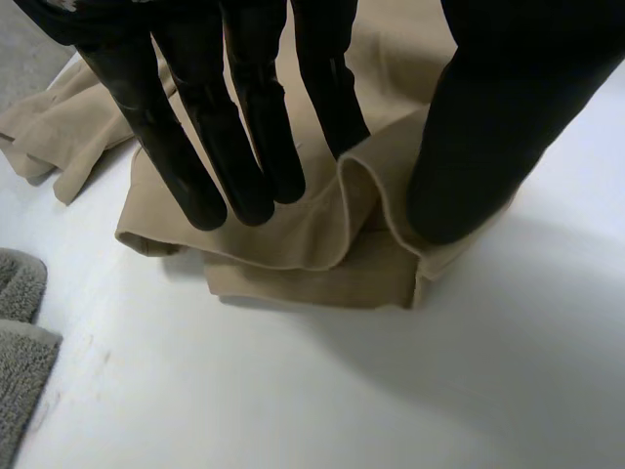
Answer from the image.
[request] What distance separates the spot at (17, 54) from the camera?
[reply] 23.1 inches
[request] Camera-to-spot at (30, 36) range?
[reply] 23.3 inches
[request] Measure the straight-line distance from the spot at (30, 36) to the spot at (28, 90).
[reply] 3.2 inches
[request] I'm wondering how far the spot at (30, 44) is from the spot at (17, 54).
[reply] 1.0 inches
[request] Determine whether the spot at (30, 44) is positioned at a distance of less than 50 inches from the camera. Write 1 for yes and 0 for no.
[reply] 1
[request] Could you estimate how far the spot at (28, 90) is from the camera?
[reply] 23.9 inches
